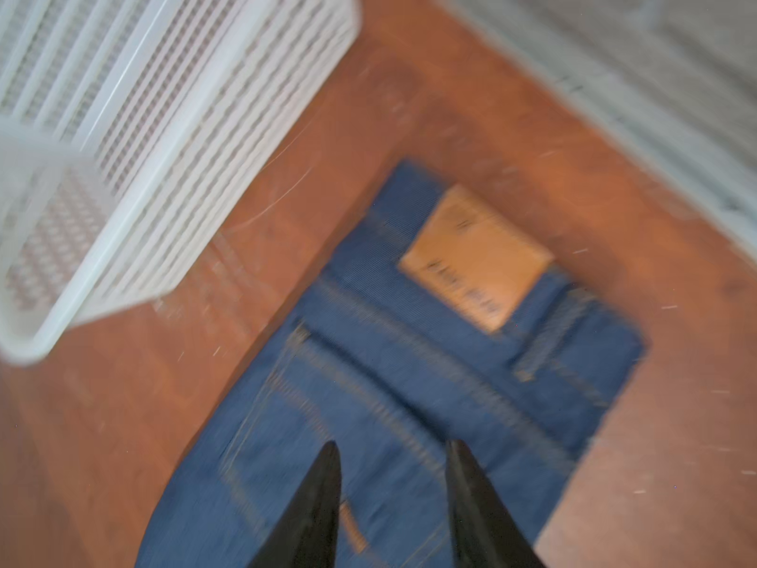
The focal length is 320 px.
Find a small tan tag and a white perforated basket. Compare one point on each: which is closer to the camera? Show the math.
Small tan tag: pixel (473, 259), depth ≈ 21.2 cm
White perforated basket: pixel (129, 107), depth ≈ 31.5 cm
Comparison: 21.2 < 31.5
Answer: small tan tag
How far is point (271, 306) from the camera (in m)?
0.265
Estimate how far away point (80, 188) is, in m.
0.314
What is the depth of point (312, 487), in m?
0.073
